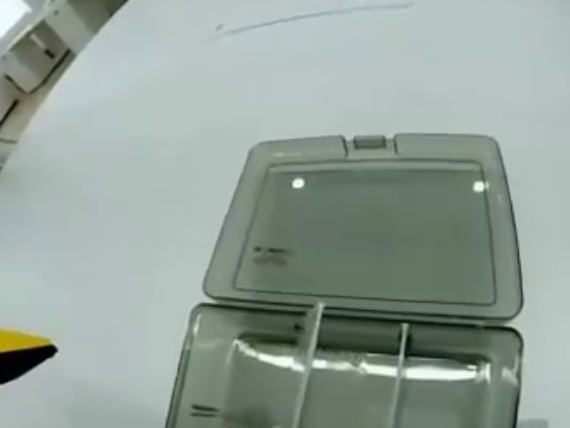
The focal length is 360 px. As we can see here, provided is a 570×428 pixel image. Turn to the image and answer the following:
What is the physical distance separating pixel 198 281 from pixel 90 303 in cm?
11.5

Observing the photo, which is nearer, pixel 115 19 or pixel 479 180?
pixel 479 180

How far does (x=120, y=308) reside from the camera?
0.256 metres

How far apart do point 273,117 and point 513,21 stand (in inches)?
11.46

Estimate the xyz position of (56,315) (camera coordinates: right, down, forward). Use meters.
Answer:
(-0.219, 0.087, 0.282)

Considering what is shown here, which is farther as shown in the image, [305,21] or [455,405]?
[305,21]

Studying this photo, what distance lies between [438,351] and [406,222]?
71mm

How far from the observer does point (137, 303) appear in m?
0.252

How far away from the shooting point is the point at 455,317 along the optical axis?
13.9 cm

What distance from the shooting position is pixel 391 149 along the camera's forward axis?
0.703 feet

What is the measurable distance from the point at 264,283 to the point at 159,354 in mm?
101

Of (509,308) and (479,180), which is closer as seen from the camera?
(509,308)

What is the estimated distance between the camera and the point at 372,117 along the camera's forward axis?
0.887ft

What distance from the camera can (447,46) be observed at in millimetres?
294

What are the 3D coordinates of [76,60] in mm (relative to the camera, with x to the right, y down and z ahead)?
(-498, -401, 715)

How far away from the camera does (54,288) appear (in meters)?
0.302

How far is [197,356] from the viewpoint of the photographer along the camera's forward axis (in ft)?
0.564

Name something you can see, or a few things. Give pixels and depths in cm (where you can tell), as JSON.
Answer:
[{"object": "clear divider", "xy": [298, 371]}, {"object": "open plastic box", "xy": [178, 415], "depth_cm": 15.1}]
